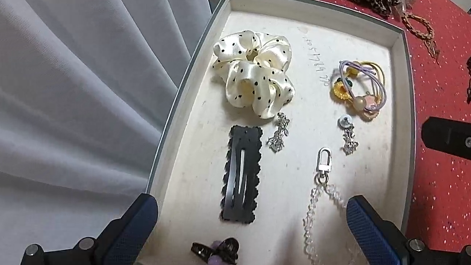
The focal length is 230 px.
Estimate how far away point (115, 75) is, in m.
0.308
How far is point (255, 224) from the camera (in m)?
0.179
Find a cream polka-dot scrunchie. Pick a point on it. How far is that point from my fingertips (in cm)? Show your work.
Where the fingertips would meet: at (249, 188), depth ≈ 13.1 cm
Cream polka-dot scrunchie: at (259, 66), depth ≈ 15.8 cm
Forward = object depth - fingertip depth = 15.8 - 13.1 = 2.7 cm
Right of the fingertips ≈ 0.7 cm
Down from the fingertips ≈ -8.0 cm
Straight-line distance = sqrt(forward^2 + right^2 + down^2) = sqrt(2.7^2 + 0.7^2 + (-8.0)^2) = 8.5 cm
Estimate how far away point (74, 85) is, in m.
0.207
